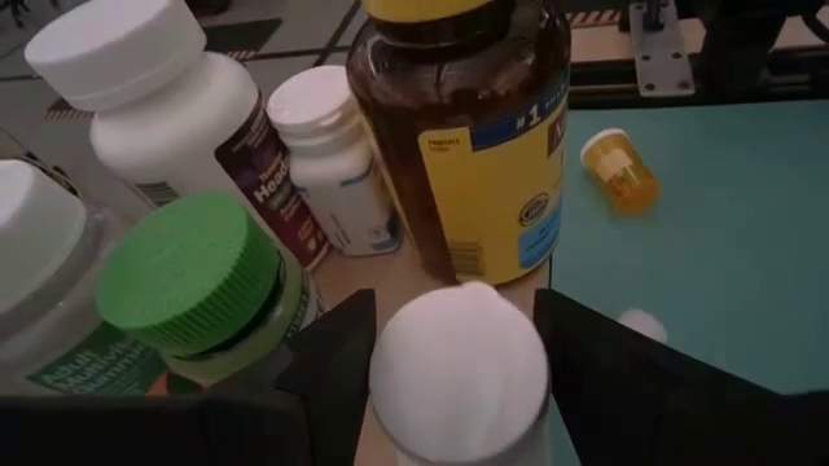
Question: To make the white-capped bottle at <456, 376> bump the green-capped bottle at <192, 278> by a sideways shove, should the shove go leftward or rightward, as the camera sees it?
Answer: leftward

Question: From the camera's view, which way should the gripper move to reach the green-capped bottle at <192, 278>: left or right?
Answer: left

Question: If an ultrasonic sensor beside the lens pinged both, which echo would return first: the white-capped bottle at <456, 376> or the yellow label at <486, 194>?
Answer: the white-capped bottle

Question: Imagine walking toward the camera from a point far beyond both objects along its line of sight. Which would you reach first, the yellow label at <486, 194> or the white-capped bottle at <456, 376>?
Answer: the yellow label

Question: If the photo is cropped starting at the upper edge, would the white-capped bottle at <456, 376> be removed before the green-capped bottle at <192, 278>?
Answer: no

